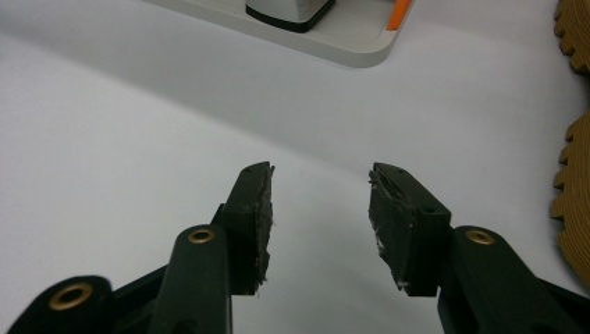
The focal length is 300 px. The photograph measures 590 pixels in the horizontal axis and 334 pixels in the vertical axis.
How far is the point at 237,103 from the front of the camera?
187 millimetres

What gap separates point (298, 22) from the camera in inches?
7.62

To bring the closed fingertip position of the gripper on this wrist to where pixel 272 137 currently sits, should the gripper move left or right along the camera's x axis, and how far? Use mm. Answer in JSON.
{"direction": "left", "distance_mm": 22}

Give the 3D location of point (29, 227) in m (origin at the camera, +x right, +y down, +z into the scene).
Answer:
(-0.133, 0.031, 0.151)

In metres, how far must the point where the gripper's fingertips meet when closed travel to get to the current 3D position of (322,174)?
0.05

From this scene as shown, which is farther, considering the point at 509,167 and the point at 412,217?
the point at 509,167

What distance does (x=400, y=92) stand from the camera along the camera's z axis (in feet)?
0.62

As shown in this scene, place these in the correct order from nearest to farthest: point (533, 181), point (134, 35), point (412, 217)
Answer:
1. point (412, 217)
2. point (533, 181)
3. point (134, 35)

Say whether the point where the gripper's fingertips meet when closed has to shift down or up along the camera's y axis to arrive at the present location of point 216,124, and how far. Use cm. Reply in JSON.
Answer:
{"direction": "up", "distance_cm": 3.2}

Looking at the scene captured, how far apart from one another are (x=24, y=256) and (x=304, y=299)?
0.13 m

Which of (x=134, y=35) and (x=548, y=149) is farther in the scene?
(x=134, y=35)

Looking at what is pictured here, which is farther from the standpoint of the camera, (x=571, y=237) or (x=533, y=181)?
(x=533, y=181)

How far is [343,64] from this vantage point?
201 mm

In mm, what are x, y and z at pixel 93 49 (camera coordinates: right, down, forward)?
(-144, -84, 215)

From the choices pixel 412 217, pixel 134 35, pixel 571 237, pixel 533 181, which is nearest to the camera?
pixel 412 217

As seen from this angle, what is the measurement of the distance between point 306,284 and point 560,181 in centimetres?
13.6

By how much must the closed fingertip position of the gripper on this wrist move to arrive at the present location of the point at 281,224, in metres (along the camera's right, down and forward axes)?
(-0.015, 0.022, 0.036)

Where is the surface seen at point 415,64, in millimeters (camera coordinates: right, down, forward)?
(80, -68, 200)

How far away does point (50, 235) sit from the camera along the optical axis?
5.84 inches

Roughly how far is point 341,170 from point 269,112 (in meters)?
0.06

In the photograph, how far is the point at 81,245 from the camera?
145 millimetres

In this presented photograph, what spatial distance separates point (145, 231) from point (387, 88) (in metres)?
0.16

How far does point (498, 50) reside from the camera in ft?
0.67

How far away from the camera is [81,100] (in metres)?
0.19

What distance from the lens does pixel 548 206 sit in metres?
0.15

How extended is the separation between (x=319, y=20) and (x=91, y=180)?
0.17 meters

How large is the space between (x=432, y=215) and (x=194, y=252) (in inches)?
2.10
